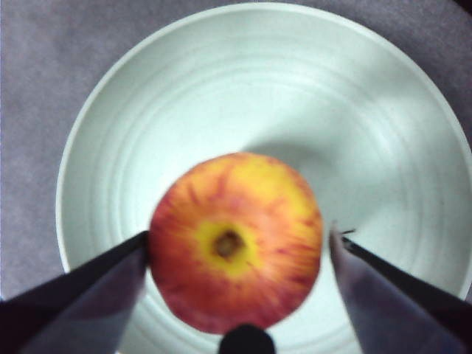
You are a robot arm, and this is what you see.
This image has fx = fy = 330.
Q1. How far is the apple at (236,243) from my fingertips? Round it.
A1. 0.02 m.

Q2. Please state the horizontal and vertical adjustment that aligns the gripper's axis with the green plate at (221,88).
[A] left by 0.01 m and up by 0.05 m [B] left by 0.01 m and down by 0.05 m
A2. A

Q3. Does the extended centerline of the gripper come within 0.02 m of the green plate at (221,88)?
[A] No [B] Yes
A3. A

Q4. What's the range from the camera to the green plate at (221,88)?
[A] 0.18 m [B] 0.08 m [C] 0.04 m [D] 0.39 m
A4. A

